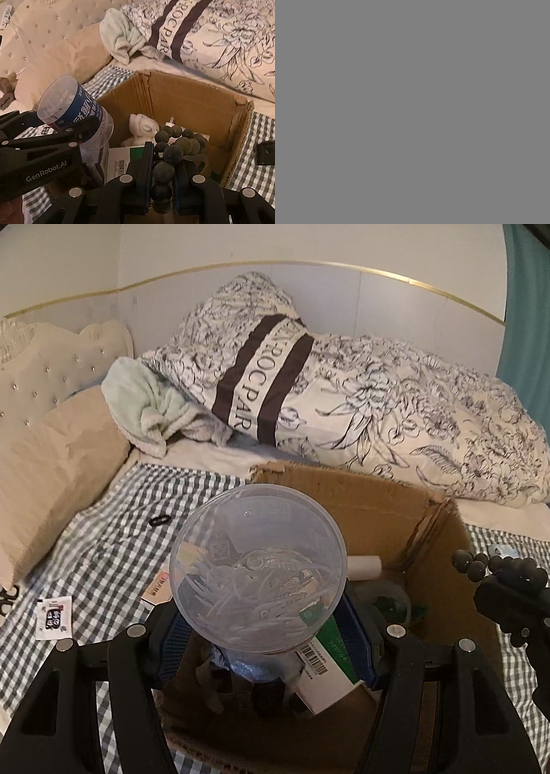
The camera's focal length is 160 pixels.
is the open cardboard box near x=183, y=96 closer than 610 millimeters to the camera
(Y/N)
Y
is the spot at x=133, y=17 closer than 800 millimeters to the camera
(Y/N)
Y
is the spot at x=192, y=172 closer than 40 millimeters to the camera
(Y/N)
N
